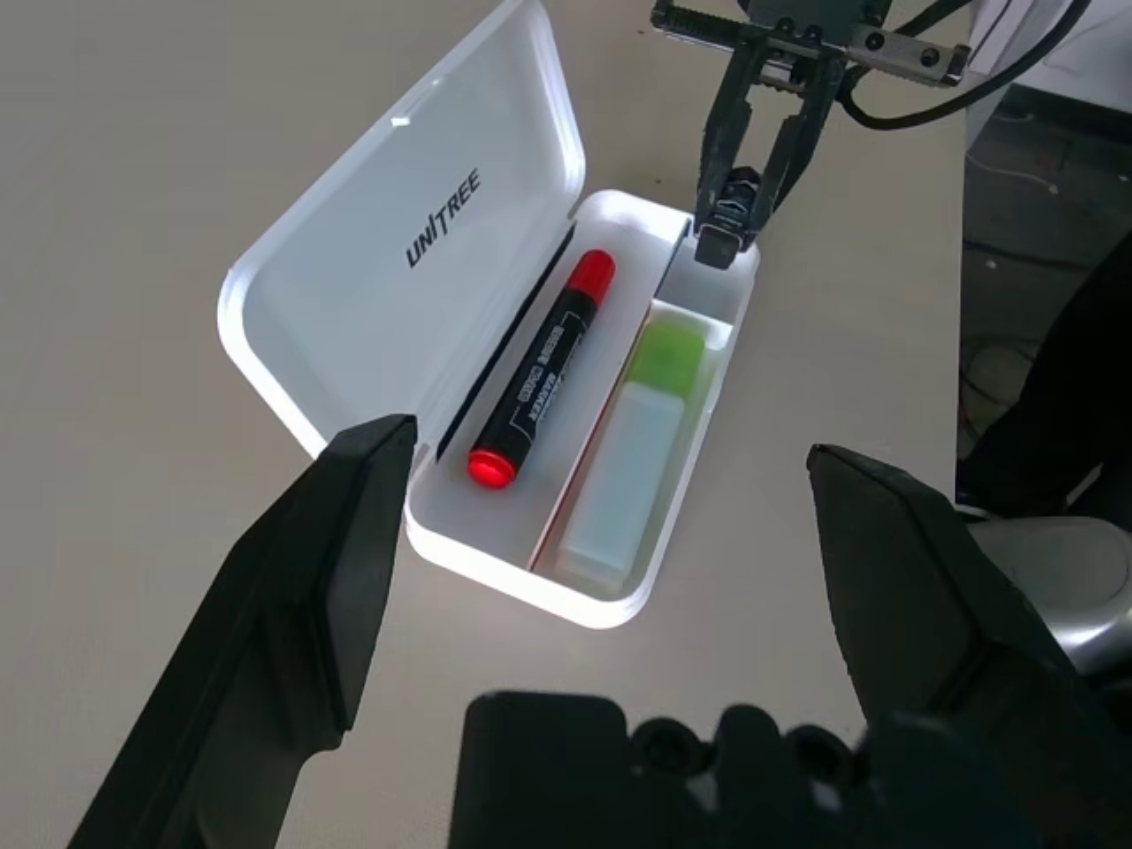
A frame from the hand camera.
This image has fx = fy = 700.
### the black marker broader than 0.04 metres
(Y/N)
N

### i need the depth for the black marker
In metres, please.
Approximately 0.266 metres

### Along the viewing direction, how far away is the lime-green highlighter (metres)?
Approximately 0.259 metres

